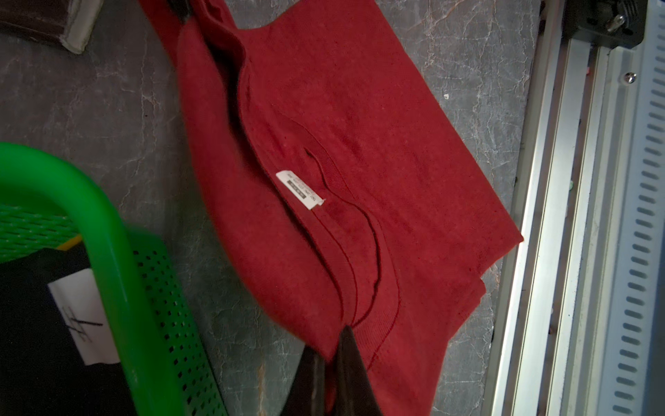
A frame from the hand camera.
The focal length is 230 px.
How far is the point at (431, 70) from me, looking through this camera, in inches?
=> 8.7
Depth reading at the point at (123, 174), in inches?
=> 7.9
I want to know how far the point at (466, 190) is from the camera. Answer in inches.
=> 7.6
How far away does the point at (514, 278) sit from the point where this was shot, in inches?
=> 8.2
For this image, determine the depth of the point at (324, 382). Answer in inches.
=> 2.7
